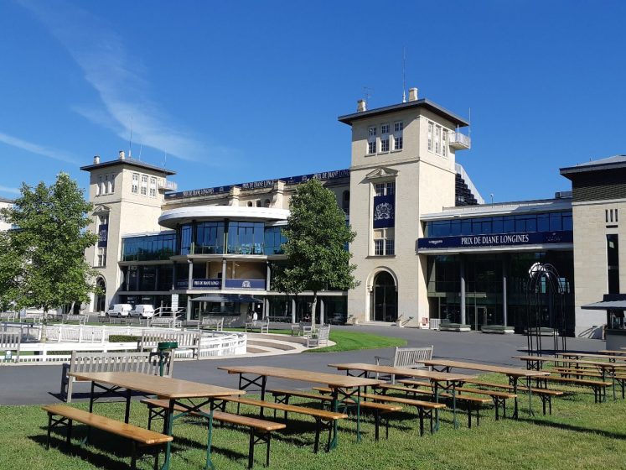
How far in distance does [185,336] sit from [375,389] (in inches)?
494

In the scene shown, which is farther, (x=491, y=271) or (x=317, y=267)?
(x=491, y=271)

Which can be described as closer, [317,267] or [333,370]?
[333,370]

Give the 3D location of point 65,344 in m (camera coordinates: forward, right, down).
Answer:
(19.39, -7.78, 3.44)

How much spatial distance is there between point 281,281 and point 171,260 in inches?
1155

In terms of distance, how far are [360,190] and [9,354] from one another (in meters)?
41.3

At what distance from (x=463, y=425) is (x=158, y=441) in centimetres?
581

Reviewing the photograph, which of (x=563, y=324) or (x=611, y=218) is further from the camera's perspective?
(x=611, y=218)

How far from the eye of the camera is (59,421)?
8.25 meters

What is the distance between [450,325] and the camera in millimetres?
49695

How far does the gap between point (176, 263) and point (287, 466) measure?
58.4 meters

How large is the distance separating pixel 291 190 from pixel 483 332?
2943 cm

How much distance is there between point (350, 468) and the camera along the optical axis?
7.38 meters

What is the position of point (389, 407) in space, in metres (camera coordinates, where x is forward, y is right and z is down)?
(9.20, 1.14, 2.57)

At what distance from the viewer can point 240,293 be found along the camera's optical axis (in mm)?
57464

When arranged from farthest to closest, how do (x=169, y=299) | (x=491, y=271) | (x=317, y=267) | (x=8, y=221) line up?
(x=169, y=299) > (x=491, y=271) > (x=317, y=267) > (x=8, y=221)

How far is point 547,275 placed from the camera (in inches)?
963

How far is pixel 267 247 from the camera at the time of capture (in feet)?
195

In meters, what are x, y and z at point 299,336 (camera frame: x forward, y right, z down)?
(34.75, -0.76, 5.70)

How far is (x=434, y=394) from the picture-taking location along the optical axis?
11.1 m

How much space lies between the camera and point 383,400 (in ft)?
34.9

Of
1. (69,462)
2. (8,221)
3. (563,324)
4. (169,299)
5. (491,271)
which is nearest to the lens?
(69,462)

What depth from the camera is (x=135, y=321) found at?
161 feet
